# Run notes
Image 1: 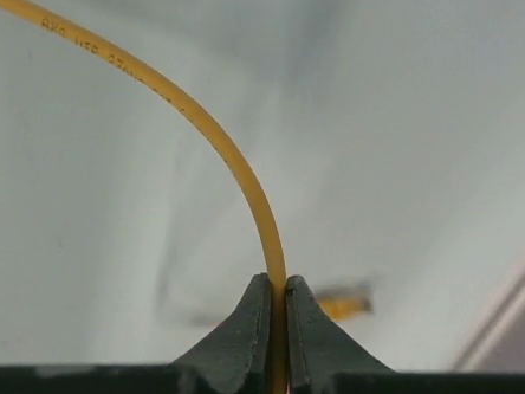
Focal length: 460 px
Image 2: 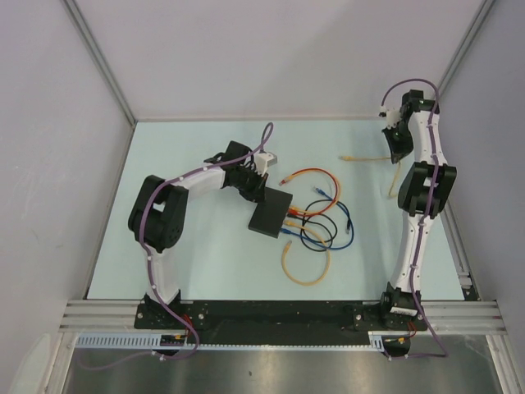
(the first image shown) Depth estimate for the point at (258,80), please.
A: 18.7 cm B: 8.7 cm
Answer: A
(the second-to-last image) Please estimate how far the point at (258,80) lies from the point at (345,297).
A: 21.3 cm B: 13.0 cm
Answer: B
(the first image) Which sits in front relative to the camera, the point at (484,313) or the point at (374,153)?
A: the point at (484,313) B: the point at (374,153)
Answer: B
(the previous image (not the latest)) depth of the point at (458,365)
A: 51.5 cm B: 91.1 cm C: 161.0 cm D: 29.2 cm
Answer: D
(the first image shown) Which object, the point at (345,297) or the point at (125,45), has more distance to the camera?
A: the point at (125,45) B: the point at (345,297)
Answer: B
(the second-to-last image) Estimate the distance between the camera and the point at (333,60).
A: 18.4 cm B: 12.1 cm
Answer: A
